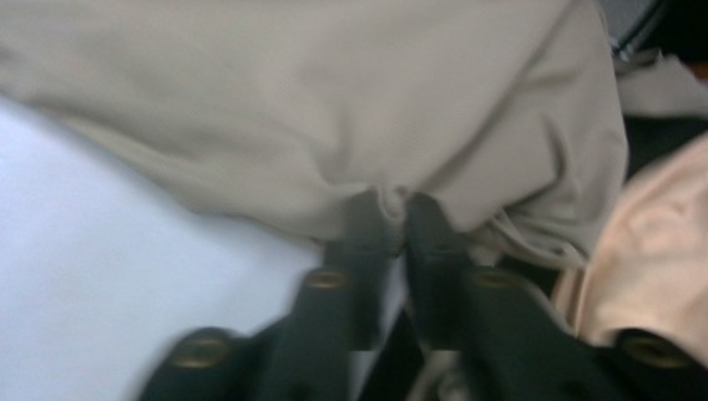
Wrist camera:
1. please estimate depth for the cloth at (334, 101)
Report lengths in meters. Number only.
0.125
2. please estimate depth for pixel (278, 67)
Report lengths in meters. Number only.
0.126
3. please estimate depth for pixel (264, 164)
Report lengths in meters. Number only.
0.108
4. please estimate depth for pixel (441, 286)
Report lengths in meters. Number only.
0.076
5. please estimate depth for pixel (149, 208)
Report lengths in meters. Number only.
0.100
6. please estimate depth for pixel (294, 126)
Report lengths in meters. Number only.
0.116
